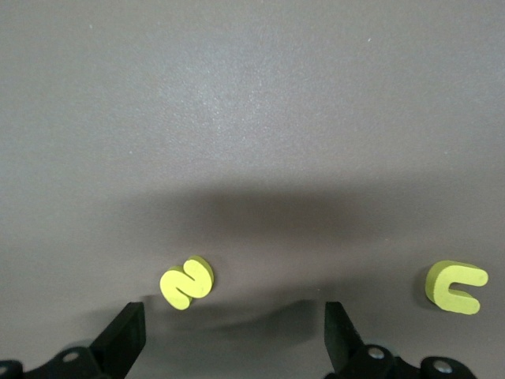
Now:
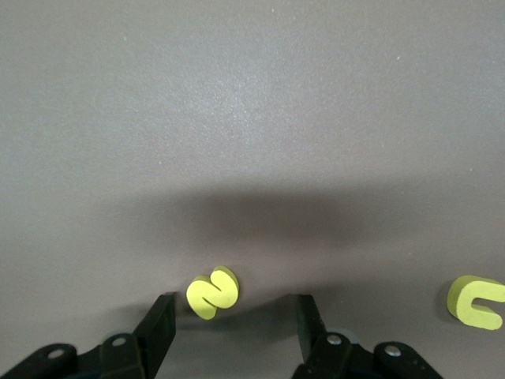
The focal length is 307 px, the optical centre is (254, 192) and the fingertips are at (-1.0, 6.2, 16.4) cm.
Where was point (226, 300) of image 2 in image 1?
[200, 289]
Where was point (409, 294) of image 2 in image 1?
[387, 280]
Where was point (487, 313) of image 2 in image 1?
[464, 298]
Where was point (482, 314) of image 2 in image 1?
[459, 299]
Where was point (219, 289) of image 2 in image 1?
[193, 279]
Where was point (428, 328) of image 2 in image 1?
[410, 316]
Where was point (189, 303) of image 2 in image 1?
[163, 294]
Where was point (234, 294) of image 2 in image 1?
[208, 284]
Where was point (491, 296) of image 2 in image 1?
[468, 280]
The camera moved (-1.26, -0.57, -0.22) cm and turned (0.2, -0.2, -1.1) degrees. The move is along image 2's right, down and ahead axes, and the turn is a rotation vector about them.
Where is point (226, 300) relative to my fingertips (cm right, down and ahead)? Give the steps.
Match in image 1: (200, 289)
Lens distortion: small
Without the rotation = (200, 289) rotated by (-0.2, 0.2, 1.1) degrees = (199, 289)
Parallax in x = 199 − 226 = -27 px
Pixels from centre = 199 − 254 = -55 px
Depth = (focal length × move right − pixels from centre × move ahead) / parallax = (307 × (-1.26) − (-55) × (-0.22)) / (-27) = (-386.82 − 12.1) / (-27) = -398.92 / (-27) = 14.8 cm
Right of the camera = (x − centre x) × depth / focal length = (226 − 254) × 14.8 / 307 = -1.3 cm
Down from the camera = (y − centre y) × depth / focal length = (300 − 192) × 14.8 / 307 = 5.2 cm
From the fingertips = (right, down, depth) − fingertips = (-1.3, 5.2, 14.8) − (-1.0, 6.2, 16.4) = (-0.3, -1.0, -1.6) cm
Between the fingers? maybe
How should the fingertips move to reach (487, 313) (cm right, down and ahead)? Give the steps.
Match in image 1: (464, 298)
Lens distortion: small
Without the rotation = (464, 298) rotated by (-0.2, 0.2, 1.1) degrees = (464, 303)
Parallax in x = 464 − 487 = -23 px
Pixels from centre = 464 − 254 = 210 px
Depth = (focal length × move right − pixels from centre × move ahead) / parallax = (307 × (-1.26) − 210 × (-0.22)) / (-23) = (-386.82 − (-46.2)) / (-23) = -340.62 / (-23) = 14.8 cm
Right of the camera = (x − centre x) × depth / focal length = (487 − 254) × 14.8 / 307 = 11.2 cm
Down from the camera = (y − centre y) × depth / focal length = (313 − 192) × 14.8 / 307 = 5.8 cm
From the fingertips = (right, down, depth) − fingertips = (11.2, 5.8, 14.8) − (-1.0, 6.2, 16.4) = (12.2, -0.4, -1.6) cm
Between the fingers? no
